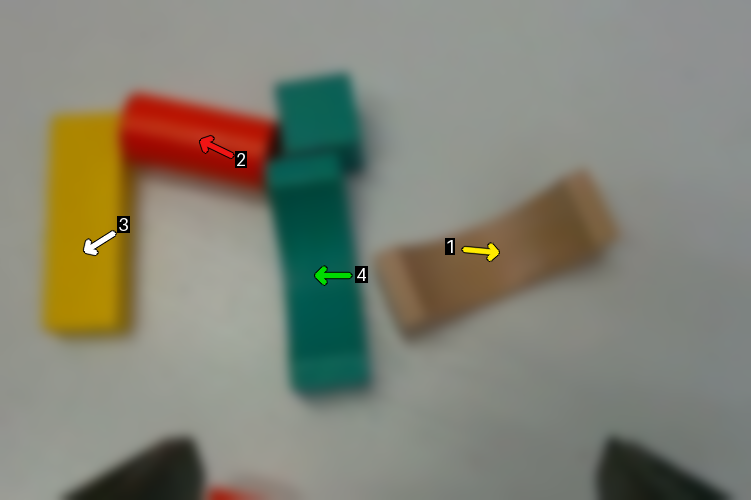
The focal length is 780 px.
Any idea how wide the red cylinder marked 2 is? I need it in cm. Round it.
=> 2 cm
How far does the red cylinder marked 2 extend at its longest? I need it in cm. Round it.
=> 5 cm
